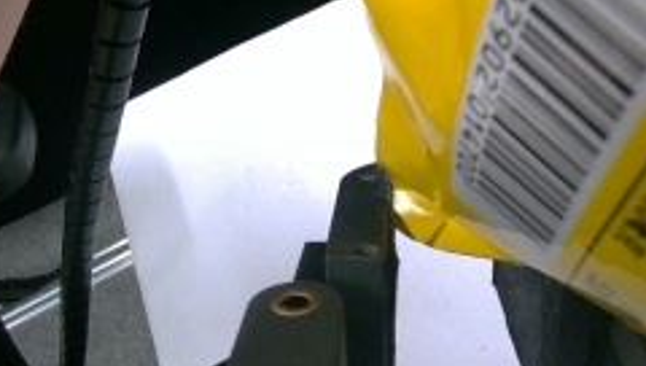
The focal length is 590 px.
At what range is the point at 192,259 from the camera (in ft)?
0.990

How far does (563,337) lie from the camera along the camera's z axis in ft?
0.248

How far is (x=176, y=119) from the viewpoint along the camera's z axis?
0.386m

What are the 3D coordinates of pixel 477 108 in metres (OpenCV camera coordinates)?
(0.021, -0.010, 0.077)

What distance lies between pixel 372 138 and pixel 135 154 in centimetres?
15.1

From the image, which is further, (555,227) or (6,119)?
(6,119)

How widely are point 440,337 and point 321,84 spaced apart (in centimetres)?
18.6

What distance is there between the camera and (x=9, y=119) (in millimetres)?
286

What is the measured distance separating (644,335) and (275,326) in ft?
0.140

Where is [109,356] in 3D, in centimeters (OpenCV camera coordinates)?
(-37.8, 31.1, 110.5)

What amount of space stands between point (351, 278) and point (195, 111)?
321 millimetres

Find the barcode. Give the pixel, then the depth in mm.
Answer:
[585,63], 57 mm

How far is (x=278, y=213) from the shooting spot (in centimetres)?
30.3

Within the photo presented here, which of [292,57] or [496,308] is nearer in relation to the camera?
[496,308]

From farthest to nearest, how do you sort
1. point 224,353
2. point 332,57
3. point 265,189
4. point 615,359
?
point 332,57, point 265,189, point 224,353, point 615,359

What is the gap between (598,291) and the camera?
0.064m

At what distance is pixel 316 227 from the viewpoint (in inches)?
11.35

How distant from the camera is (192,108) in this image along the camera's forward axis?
1.275 ft
